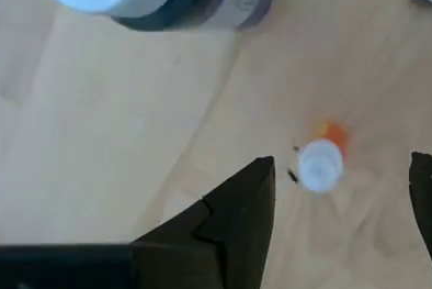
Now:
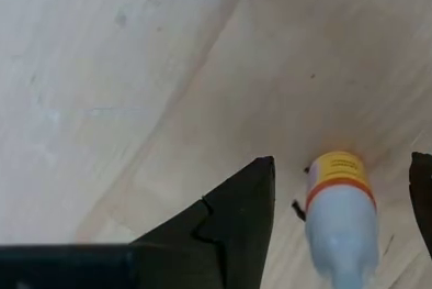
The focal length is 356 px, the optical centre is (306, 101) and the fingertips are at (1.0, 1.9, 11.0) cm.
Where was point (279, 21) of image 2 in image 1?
[272, 52]
